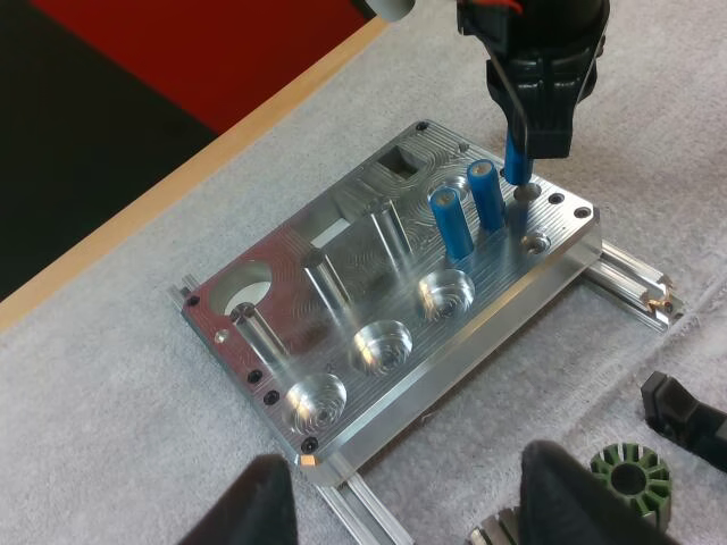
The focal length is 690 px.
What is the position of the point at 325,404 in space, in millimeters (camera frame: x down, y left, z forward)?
(69, 30, 396)

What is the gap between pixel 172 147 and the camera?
1.004 m

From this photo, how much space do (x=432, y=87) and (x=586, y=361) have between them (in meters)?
0.332

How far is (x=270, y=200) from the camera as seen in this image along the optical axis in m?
0.613

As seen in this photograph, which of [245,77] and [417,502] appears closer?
[417,502]

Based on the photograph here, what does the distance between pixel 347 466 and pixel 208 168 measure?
384 millimetres

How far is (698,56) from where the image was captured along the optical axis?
1.867ft

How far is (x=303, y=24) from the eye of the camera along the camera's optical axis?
3.432 feet

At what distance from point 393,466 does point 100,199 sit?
0.715m

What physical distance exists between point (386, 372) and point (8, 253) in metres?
0.721

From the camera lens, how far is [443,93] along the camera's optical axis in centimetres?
63.7

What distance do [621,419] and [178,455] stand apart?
0.933 ft

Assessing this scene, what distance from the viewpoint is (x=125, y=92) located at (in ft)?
3.031

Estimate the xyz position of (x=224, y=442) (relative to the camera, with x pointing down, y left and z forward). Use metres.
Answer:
(0.105, 0.102, 0.464)

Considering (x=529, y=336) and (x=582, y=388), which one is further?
(x=529, y=336)

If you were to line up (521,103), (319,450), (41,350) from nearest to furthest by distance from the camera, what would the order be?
(521,103), (319,450), (41,350)

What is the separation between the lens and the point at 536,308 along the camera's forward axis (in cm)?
43.3

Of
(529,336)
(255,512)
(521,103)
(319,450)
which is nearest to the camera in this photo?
(255,512)

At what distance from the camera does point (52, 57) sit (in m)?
0.845

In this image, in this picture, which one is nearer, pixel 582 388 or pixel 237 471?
pixel 582 388

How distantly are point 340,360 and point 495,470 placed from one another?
11.0 centimetres

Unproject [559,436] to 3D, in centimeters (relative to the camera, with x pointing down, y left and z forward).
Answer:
(8.7, -10.4, 39.8)

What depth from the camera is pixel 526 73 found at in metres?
0.325
